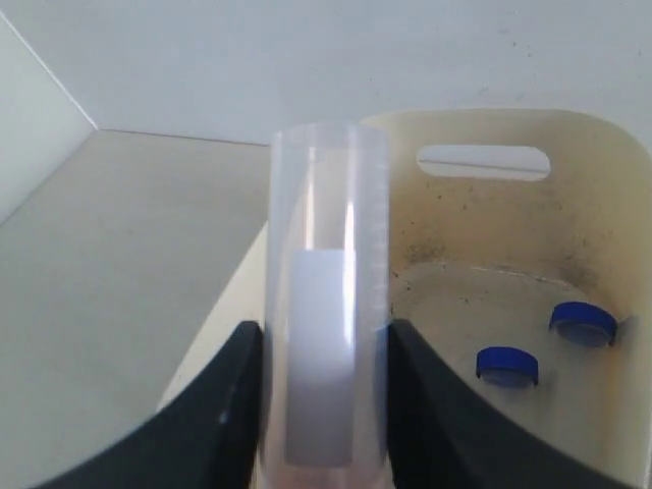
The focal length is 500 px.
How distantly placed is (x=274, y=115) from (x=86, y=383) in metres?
0.33

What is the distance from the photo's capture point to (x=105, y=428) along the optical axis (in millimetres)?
408

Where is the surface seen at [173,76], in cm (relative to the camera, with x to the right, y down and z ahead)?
(-17.9, -17.5, 59.9)

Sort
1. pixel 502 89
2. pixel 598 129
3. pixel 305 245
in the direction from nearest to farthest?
pixel 305 245, pixel 598 129, pixel 502 89

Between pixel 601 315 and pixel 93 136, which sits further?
pixel 93 136

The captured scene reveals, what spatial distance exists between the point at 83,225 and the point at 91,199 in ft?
0.15

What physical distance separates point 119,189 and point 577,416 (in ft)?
1.81

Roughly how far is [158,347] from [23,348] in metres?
0.17

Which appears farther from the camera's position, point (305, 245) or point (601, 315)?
point (601, 315)

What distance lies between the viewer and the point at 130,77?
2.123ft

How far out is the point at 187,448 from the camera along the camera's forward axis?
0.07 meters

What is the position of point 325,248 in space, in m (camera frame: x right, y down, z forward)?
(0.000, 0.005, 0.100)

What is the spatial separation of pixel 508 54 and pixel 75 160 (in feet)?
2.03

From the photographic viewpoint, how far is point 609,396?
29.1cm

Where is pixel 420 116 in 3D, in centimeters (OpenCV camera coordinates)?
(5.8, -6.6, 30.6)

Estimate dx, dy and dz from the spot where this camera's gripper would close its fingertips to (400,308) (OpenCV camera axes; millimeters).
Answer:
(58, 32, 262)

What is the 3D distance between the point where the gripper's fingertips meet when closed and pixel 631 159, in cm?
19.9

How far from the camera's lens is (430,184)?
349 millimetres

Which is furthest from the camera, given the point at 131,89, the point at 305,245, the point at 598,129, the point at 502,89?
the point at 131,89

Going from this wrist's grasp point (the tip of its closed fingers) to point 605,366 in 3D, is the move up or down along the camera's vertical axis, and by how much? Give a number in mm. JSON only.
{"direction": "down", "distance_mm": 52}

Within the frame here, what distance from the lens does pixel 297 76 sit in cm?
49.9

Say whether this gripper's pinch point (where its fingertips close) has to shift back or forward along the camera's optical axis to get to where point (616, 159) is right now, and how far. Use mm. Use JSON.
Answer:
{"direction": "forward", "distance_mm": 130}

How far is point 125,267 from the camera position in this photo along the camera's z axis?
534 mm

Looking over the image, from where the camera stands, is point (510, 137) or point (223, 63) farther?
point (223, 63)

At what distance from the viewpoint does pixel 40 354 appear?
19.64 inches

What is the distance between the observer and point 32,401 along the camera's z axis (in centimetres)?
46.0

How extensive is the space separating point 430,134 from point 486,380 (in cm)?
16.1
